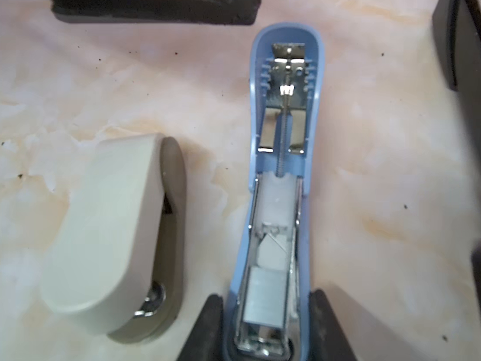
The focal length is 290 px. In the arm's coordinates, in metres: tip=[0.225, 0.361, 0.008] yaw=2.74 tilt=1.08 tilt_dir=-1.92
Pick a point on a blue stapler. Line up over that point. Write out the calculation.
Blue stapler: pixel (283, 172)
Where the gripper would land: (259, 310)
Error right in the image ~ 0.010 m
Error up in the image ~ 0.040 m
Image right, in the arm's axes = (cos(yaw), sin(yaw)) = (cos(2.74), sin(2.74)) = (-0.920, 0.391)
Image up, in the arm's axes = (-sin(yaw), cos(yaw)) = (-0.391, -0.920)
Move = error right * image right + error up * image up = 0.010 * (-0.920, 0.391) + 0.040 * (-0.391, -0.920) = (-0.025, -0.033) m
Goal = tip + move = (0.225, 0.361) + (-0.025, -0.033) = (0.200, 0.328) m
Length of the move = sqrt((-0.025)**2 + (-0.033)**2) = 0.041 m
Lined up before the move (within 0.02 m)? 0.041 >= 0.02, so no
